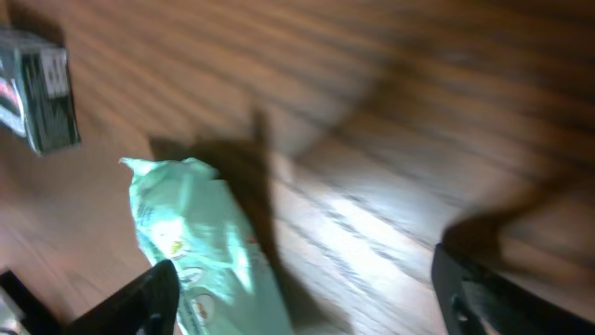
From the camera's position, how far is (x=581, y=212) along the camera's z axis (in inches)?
2.94

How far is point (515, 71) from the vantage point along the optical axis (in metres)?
0.072

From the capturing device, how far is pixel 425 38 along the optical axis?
0.079 m

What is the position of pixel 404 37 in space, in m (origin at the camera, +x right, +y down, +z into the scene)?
(0.030, -0.035, 0.082)

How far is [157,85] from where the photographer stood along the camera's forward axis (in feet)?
0.466

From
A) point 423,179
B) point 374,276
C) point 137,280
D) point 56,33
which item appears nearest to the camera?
point 137,280

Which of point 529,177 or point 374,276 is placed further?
point 374,276

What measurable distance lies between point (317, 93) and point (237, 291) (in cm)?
8.8

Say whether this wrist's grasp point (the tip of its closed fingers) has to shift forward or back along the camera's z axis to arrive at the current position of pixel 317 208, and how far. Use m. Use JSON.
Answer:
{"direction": "forward", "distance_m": 0.023}

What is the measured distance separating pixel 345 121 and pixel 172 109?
0.286ft

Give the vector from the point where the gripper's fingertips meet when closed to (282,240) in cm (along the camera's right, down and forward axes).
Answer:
(-0.5, -0.2, 3.9)

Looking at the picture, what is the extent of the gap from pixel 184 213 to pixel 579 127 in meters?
0.126

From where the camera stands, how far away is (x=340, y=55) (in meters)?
0.093

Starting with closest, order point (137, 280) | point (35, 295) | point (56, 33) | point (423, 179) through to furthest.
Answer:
point (137, 280)
point (423, 179)
point (56, 33)
point (35, 295)

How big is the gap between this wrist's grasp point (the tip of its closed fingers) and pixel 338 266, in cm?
3.4

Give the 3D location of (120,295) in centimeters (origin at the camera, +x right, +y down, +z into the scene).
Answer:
(-3.8, 2.8, 6.5)

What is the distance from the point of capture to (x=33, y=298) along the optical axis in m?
0.467

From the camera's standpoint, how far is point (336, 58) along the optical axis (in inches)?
3.68

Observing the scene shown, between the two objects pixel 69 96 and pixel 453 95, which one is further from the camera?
pixel 69 96

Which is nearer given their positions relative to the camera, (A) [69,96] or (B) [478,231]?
(B) [478,231]

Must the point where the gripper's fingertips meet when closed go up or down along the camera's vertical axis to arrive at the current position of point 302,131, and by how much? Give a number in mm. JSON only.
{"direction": "up", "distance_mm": 47}

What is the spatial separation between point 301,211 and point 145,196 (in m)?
0.069

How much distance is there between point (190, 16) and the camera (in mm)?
118

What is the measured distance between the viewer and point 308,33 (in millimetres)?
95

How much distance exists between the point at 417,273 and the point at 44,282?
495 millimetres

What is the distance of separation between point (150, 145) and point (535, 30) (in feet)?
0.538

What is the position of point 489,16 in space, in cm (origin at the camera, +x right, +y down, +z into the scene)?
(4.6, -3.5, 7.1)
